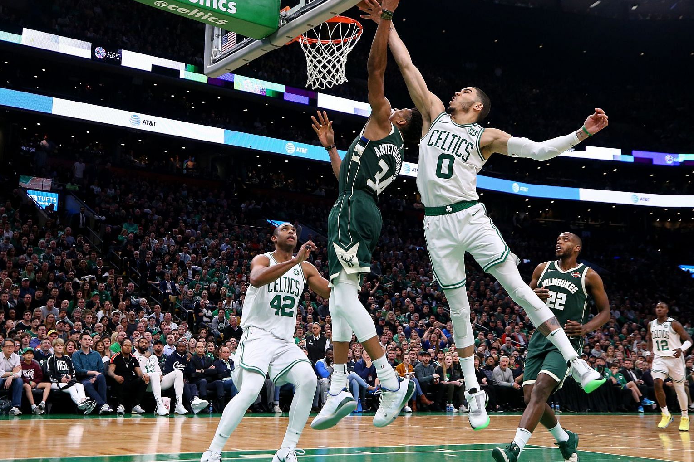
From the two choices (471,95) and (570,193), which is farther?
(570,193)

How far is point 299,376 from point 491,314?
19.5 m

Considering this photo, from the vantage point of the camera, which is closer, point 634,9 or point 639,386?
point 639,386

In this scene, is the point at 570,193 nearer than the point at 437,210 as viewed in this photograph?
No

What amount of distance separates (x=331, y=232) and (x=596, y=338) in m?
18.6

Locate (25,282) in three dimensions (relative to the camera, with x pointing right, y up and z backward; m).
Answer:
(-6.97, -1.12, -15.55)

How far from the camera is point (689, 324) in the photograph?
30.7m

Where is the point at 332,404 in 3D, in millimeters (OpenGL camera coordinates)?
(-111, -1360, -5700)

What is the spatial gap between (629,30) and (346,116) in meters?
16.6

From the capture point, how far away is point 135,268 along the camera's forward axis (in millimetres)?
20450

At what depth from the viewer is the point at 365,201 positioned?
602 centimetres

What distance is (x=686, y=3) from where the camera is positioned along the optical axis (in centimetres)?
3660

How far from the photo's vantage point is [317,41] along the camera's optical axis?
9.29m

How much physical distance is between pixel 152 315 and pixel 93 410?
3874 millimetres

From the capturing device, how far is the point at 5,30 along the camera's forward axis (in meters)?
23.3

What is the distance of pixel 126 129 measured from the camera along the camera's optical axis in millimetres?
26392

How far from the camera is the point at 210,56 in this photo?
26.1ft

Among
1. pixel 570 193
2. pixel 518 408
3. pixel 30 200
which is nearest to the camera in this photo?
pixel 518 408

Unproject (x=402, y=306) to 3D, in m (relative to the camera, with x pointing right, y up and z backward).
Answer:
(1.68, -2.29, -22.22)

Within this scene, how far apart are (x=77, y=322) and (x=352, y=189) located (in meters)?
9.91

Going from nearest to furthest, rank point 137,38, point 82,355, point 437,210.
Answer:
point 437,210
point 82,355
point 137,38

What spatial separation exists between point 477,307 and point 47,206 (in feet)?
48.0

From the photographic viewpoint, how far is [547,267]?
739cm
